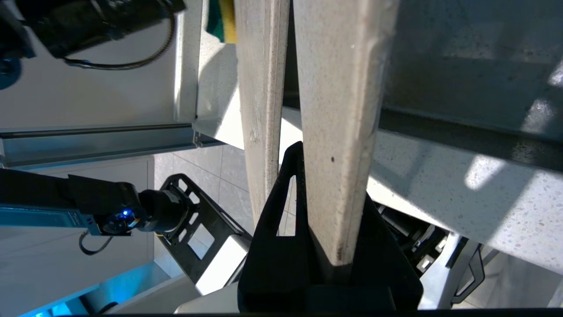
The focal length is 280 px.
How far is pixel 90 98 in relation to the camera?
51.9cm

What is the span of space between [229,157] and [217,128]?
1.29 metres

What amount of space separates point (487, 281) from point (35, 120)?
4.158 ft

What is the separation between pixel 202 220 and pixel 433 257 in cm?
79.2

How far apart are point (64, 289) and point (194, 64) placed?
278.7cm

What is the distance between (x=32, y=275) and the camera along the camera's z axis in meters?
2.18

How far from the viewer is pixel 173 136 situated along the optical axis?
0.66 metres

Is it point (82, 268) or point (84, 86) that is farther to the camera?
point (82, 268)

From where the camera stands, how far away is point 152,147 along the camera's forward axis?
2.093ft

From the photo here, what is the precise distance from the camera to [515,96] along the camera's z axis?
43.9cm

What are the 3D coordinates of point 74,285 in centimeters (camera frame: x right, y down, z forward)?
(-181.3, 109.7, 245.3)

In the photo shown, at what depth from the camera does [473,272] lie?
2.832 ft

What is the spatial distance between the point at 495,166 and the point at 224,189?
176.6cm

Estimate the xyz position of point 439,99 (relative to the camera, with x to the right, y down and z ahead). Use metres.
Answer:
(0.283, -0.109, 0.507)

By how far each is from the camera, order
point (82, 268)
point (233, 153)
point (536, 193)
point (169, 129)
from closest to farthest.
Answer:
point (536, 193), point (169, 129), point (233, 153), point (82, 268)

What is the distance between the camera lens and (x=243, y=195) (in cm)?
183.0

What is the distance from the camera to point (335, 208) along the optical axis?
0.07m

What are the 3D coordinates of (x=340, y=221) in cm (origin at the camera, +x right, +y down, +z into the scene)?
(1.4, 1.4, 6.7)

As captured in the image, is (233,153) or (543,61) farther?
(233,153)

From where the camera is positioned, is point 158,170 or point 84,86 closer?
point 84,86

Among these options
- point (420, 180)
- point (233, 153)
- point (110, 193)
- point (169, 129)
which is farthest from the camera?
point (233, 153)

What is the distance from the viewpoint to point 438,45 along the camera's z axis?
49.4 centimetres
